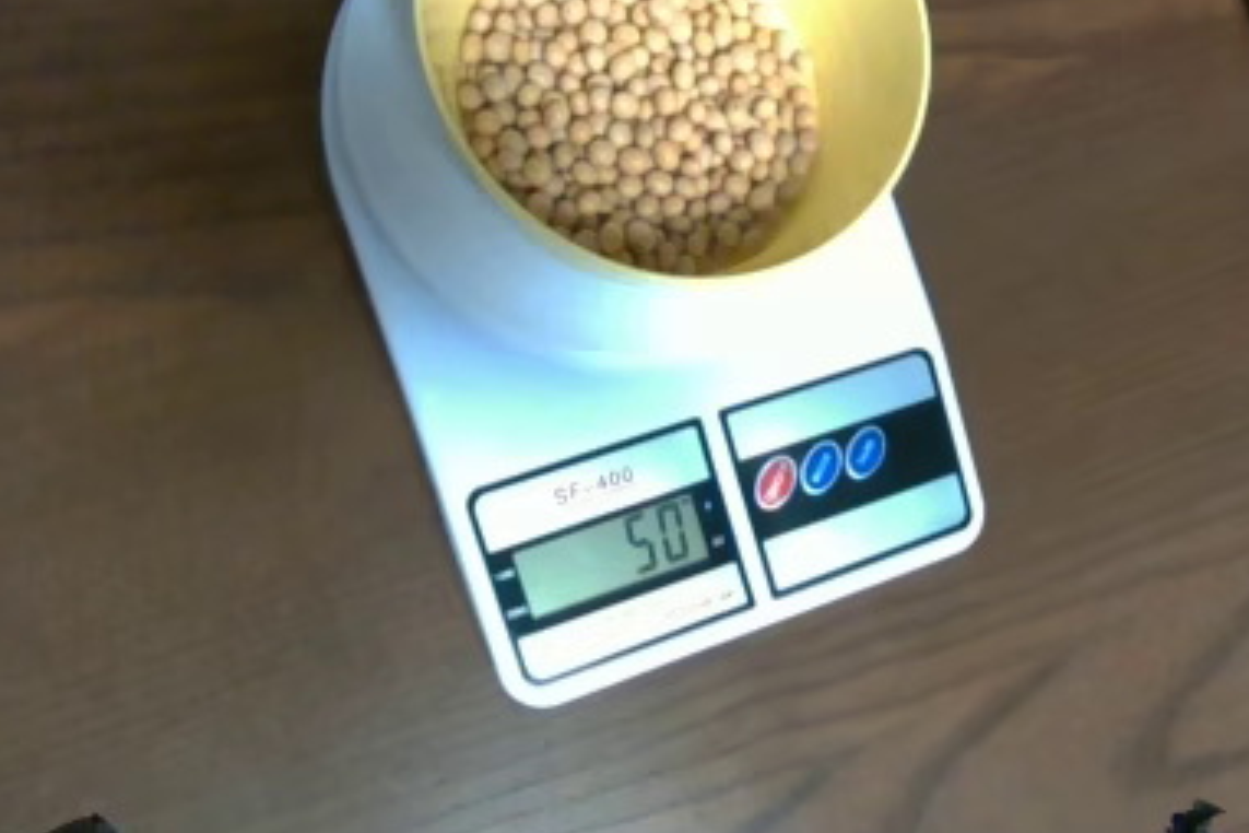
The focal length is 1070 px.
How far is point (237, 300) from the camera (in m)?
0.289
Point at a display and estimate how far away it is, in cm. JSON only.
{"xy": [644, 542], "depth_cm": 29.2}
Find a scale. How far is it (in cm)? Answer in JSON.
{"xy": [696, 450], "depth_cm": 29.4}
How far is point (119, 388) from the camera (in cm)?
28.1
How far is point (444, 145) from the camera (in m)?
0.225
